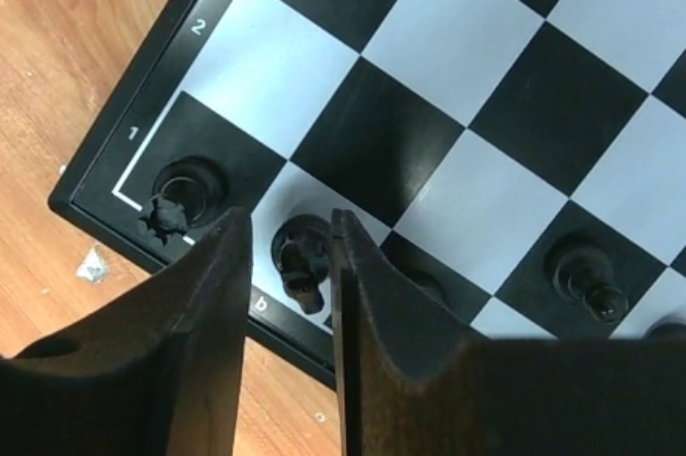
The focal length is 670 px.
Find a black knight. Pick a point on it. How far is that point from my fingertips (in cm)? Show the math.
Where the fingertips would meet: pixel (289, 225), depth ≈ 14.9 cm
Black knight: pixel (298, 253), depth ≈ 16.1 cm
Forward = object depth - fingertip depth = 16.1 - 14.9 = 1.2 cm
Right of the fingertips ≈ 0.2 cm
Down from the fingertips ≈ 0.9 cm
Total distance = √(forward² + right² + down²) = √(1.2² + 0.2² + 0.9²) = 1.5 cm
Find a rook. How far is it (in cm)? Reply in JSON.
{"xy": [185, 191], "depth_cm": 16.1}
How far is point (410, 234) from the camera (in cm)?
17.0
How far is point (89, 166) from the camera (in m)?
0.171
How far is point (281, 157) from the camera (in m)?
0.168
